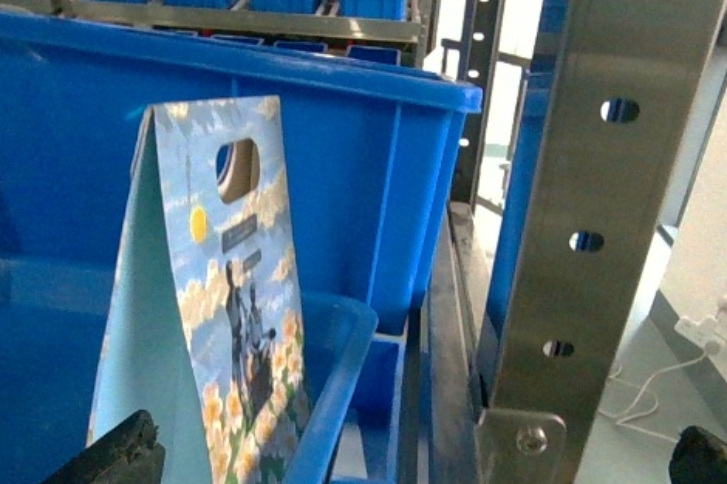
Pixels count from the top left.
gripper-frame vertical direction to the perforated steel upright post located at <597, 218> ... Down
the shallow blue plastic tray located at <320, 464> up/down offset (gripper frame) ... Down 10.1 centimetres
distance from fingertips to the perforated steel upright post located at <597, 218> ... 15.6 centimetres
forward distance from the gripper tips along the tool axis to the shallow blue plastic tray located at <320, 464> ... 9.0 centimetres
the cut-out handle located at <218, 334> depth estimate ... 20.7 centimetres
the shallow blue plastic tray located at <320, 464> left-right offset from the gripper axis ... Left 2.5 centimetres
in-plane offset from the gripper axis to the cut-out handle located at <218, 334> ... Left 5.8 centimetres, down 4.6 centimetres
